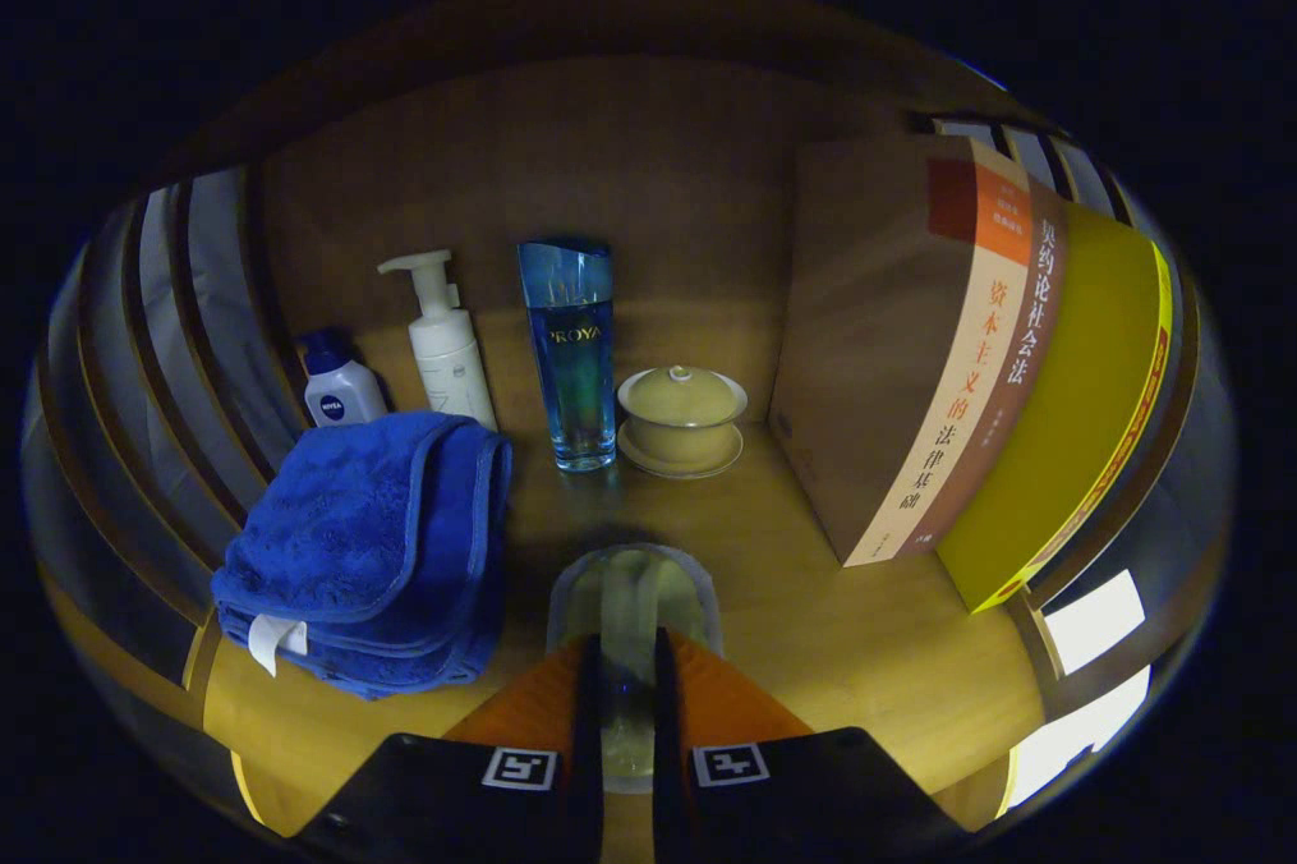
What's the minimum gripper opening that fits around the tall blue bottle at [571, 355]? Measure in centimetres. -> Something like 4.9 centimetres.
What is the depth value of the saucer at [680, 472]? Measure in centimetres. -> Approximately 30.3 centimetres.
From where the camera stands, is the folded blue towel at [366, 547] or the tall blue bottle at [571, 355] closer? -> The folded blue towel is nearer the lens.
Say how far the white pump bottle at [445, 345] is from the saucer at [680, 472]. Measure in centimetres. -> ~20.8 centimetres
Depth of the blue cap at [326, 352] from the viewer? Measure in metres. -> It's 0.267 metres away.
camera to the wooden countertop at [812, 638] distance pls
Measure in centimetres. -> Close to 19.6 centimetres.
